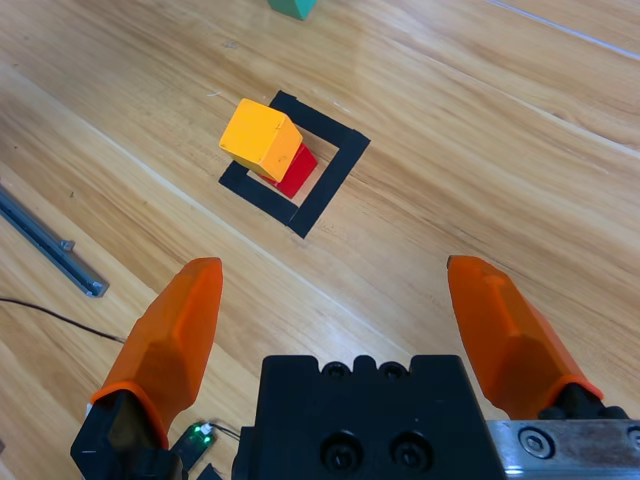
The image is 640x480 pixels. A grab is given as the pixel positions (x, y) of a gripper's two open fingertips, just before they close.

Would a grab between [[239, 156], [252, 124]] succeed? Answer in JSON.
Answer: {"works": false, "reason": "too_narrow"}

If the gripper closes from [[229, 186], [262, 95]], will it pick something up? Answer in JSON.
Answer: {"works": true}

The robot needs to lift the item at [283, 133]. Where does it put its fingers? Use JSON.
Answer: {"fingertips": [[248, 190], [286, 105]]}

